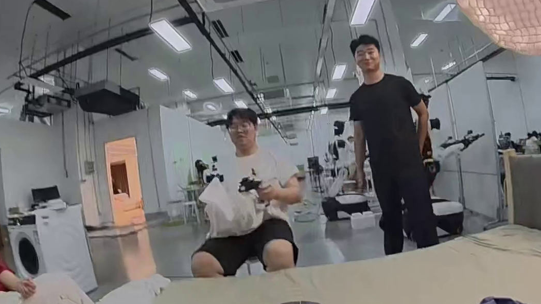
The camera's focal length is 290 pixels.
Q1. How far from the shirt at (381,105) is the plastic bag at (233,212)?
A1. about 1.3m

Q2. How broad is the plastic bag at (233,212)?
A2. about 0.3m

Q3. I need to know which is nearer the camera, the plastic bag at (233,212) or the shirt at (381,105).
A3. the plastic bag

